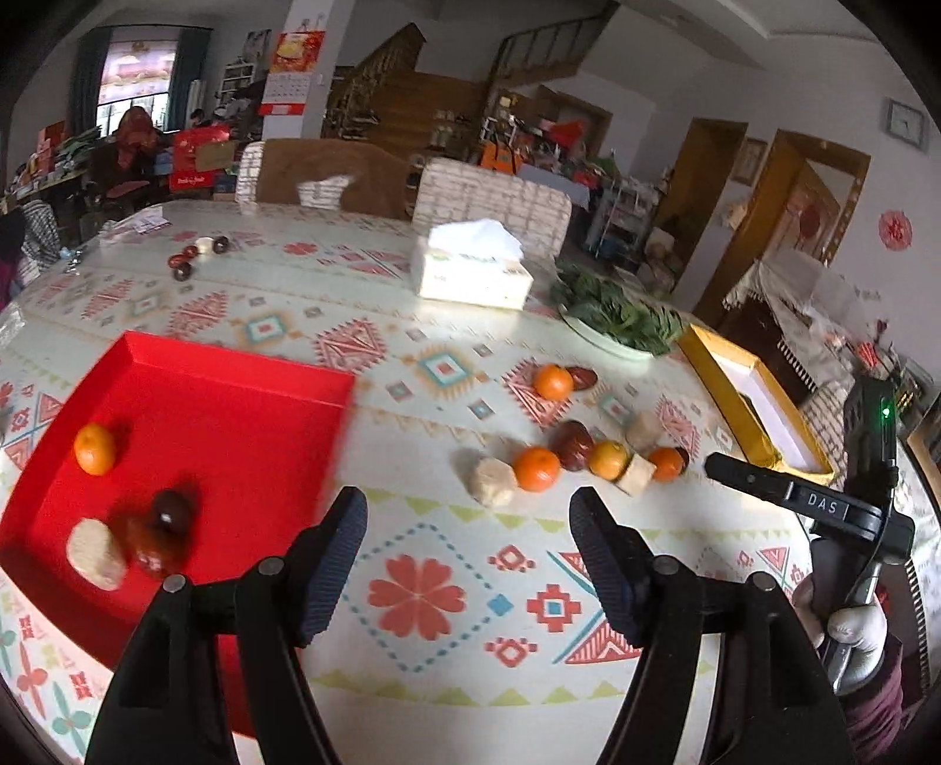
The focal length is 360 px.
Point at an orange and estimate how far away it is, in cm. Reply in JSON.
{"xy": [537, 468], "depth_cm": 24.3}
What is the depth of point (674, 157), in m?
2.942
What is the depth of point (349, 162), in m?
0.729
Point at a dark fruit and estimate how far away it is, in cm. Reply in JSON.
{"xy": [573, 442], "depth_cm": 26.9}
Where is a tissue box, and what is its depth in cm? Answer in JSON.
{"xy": [498, 282], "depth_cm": 42.8}
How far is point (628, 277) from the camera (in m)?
3.212
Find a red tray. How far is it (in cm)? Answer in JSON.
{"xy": [243, 431], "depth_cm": 22.2}
